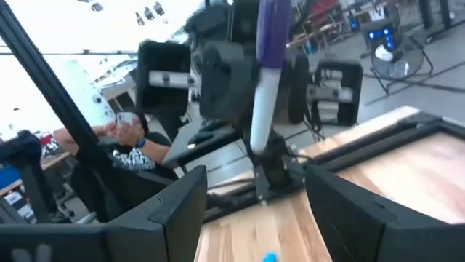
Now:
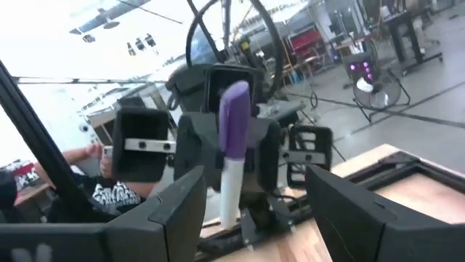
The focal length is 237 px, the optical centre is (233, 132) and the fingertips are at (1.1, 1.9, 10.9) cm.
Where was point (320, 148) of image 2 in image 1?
[349, 83]
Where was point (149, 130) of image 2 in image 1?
[172, 65]
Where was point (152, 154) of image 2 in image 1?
[176, 90]
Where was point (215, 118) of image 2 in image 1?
[242, 48]
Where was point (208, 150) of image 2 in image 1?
[238, 76]
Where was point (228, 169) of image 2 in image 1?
[264, 83]
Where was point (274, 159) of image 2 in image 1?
[301, 93]
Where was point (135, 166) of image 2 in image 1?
[160, 100]
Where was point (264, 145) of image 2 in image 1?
[291, 79]
